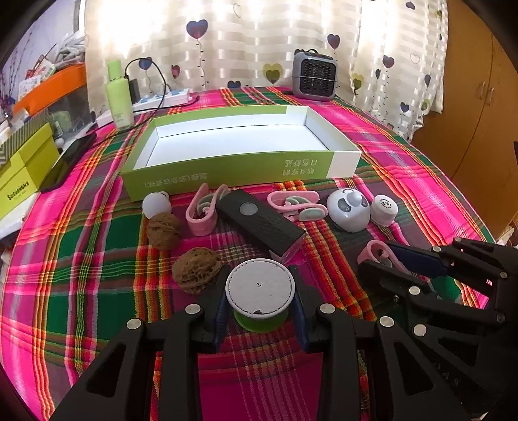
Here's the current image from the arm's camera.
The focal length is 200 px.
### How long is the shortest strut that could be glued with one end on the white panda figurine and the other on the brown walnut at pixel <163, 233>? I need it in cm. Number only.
11.4

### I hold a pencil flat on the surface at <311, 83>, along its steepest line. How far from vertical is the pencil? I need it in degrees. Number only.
4

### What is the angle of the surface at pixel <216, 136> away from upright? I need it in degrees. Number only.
89

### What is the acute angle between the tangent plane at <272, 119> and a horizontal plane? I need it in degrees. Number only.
81

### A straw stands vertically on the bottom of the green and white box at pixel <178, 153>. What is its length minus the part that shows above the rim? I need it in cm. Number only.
3.4

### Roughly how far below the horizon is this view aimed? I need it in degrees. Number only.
46

